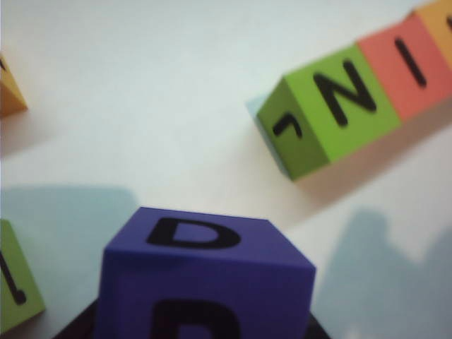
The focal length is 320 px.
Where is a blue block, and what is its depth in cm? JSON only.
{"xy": [187, 275], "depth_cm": 7.2}
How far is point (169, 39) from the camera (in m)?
0.211
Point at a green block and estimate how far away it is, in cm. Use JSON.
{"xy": [332, 135], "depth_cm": 16.2}
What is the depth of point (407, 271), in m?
0.211
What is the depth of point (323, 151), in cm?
16.1
